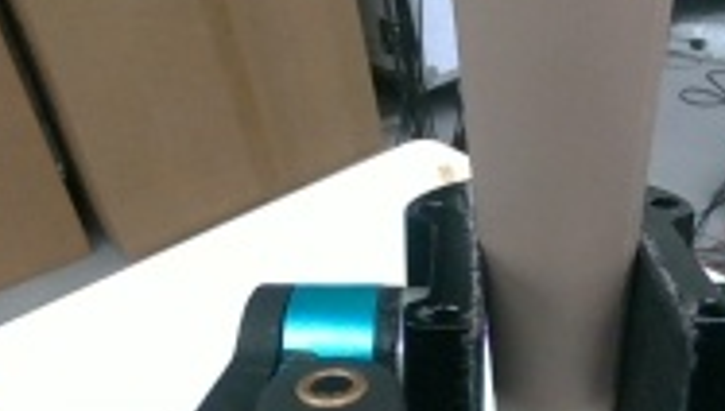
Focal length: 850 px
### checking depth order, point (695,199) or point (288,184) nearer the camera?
point (695,199)

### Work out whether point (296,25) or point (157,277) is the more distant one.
point (296,25)

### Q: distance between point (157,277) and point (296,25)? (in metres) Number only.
1.49

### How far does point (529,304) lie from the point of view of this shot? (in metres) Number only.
0.09

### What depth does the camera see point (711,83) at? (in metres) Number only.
2.32

